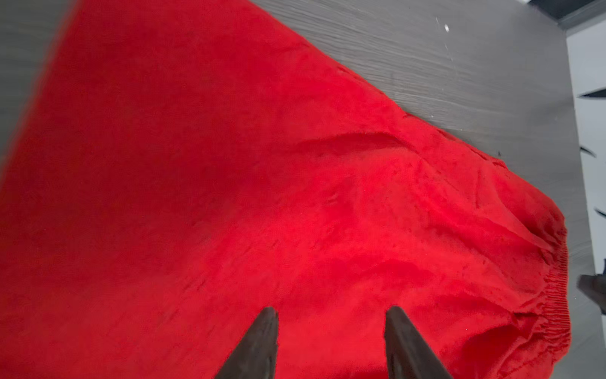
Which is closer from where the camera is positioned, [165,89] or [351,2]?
[165,89]

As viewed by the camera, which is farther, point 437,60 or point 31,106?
point 437,60

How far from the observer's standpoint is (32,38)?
6.17 inches

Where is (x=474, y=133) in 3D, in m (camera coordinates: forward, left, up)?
(0.322, -0.235, 0.072)

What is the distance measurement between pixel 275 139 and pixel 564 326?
15.83 inches

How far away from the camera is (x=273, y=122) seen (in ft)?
0.66

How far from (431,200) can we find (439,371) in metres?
0.20

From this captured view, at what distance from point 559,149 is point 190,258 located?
0.62 meters

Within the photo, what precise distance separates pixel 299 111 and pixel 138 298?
160 mm

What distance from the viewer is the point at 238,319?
7.21 inches

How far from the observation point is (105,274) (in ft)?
0.52

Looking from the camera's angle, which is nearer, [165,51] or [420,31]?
[165,51]

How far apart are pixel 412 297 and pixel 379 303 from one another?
0.04 metres

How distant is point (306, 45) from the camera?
0.701 feet

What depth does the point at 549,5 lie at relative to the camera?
0.45 meters

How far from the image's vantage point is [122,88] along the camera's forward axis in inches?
6.60

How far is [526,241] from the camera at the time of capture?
0.916 feet

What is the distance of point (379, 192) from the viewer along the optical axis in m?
0.22

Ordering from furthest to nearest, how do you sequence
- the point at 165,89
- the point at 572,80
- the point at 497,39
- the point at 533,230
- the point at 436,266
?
the point at 572,80 > the point at 497,39 > the point at 533,230 > the point at 436,266 > the point at 165,89

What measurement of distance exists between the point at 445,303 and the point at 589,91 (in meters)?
0.60

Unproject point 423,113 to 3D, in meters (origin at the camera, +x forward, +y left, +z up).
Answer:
(0.284, -0.143, 0.084)

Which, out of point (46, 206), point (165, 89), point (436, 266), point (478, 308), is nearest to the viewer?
point (46, 206)

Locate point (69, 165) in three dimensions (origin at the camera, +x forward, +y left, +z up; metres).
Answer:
(0.157, 0.131, 0.013)
